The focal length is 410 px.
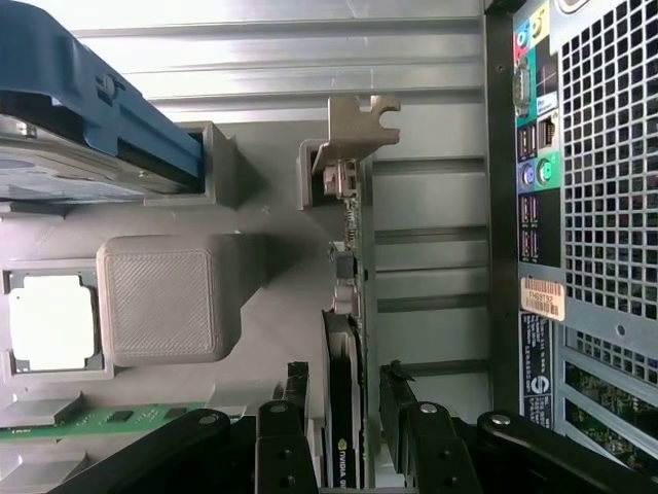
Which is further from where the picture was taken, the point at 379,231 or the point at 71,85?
the point at 379,231

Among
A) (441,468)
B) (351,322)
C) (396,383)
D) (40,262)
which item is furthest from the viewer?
(40,262)

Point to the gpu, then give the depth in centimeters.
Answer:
(344, 309), 16.2 centimeters

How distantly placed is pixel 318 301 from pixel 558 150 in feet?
0.466

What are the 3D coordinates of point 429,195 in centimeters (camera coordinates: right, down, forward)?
(5.9, -3.3, 23.5)

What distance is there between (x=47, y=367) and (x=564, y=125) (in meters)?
0.281

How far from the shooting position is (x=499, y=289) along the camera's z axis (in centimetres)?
22.3

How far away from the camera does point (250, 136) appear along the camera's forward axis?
0.740 feet

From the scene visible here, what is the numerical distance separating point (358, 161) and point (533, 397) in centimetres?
17.4

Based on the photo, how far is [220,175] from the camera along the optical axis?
0.196 metres

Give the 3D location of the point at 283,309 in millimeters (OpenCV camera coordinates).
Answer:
(-26, 33, 232)

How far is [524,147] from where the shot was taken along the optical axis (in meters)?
0.209

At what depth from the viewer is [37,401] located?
220 millimetres

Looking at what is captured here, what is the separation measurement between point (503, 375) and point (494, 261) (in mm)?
65

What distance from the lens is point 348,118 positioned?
106mm

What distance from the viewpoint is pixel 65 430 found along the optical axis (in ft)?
0.663

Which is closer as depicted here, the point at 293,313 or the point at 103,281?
the point at 103,281

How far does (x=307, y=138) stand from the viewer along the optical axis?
227mm
